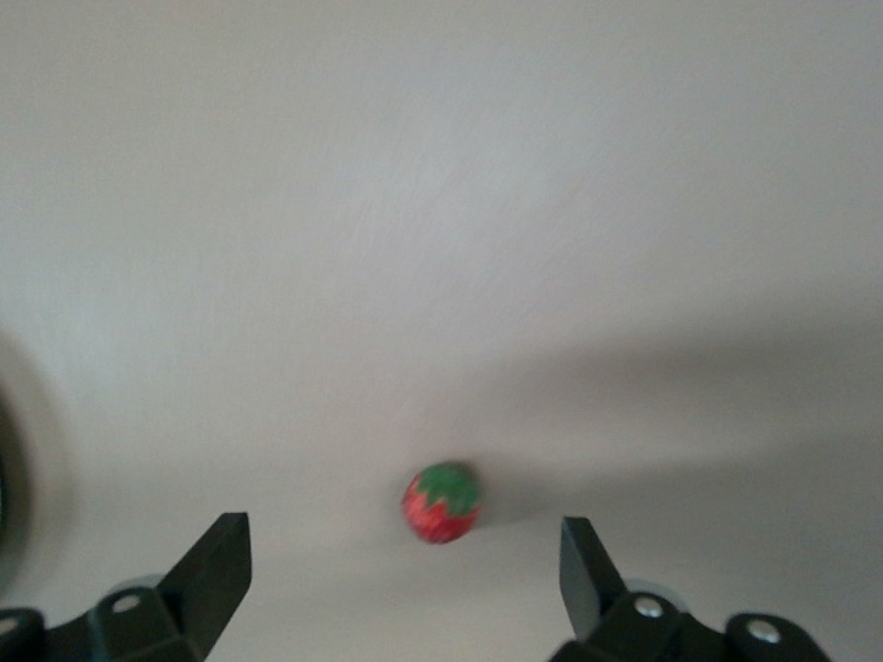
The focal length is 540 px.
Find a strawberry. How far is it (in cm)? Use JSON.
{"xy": [442, 502], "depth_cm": 22.1}
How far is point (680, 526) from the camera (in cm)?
21.4
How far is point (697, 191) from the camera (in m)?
0.20
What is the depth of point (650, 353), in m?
0.21
